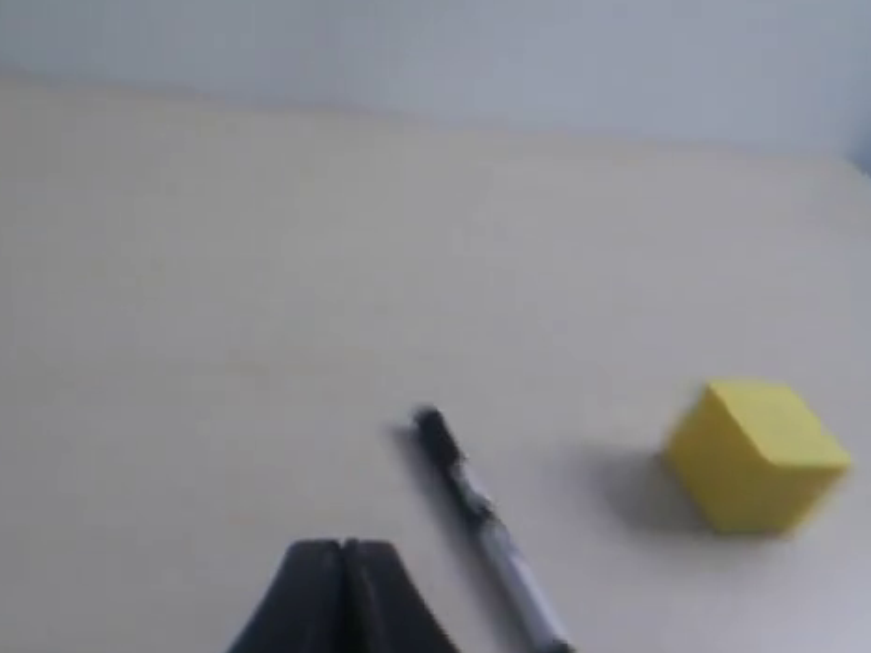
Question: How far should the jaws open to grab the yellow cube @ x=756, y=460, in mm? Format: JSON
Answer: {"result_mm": 85}

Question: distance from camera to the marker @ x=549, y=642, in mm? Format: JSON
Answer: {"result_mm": 414}

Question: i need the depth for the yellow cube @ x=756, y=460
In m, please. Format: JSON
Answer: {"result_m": 0.483}

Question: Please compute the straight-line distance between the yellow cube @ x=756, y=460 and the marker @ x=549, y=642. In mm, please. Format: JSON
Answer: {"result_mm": 160}

